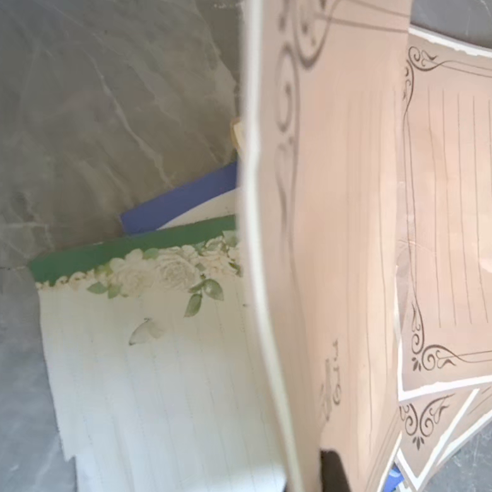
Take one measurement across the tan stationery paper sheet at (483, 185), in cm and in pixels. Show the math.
Real size: about 18.3 cm
Opposite edges: (483, 384), (484, 49)
Size in pixels = sqrt((484 - 483)^2 + (384 - 49)^2) = 335 px
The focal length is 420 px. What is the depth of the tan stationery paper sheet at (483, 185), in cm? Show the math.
Depth = focal length * real size / size in pixels = 420 * 18.3 / 335 = 22.9 cm
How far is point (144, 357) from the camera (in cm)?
14.2
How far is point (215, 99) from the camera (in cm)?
18.2
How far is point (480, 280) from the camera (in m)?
0.233
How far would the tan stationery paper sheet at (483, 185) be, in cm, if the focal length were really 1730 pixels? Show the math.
Depth = focal length * real size / size in pixels = 1730 * 18.3 / 335 = 94.5 cm
